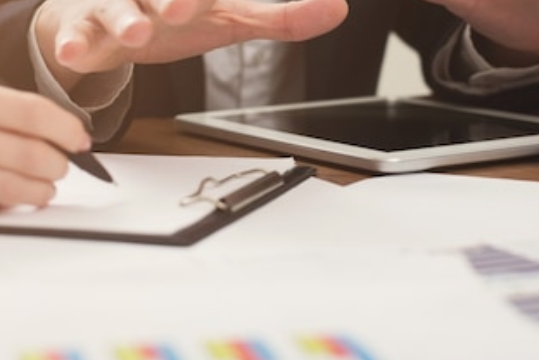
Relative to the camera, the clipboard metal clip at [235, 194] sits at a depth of 776 mm.
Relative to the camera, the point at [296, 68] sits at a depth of 1419 mm.
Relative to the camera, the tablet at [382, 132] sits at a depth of 980 mm.
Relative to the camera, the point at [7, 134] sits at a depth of 764 mm.
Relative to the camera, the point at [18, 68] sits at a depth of 1017 mm.
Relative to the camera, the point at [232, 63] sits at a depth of 1418 mm.
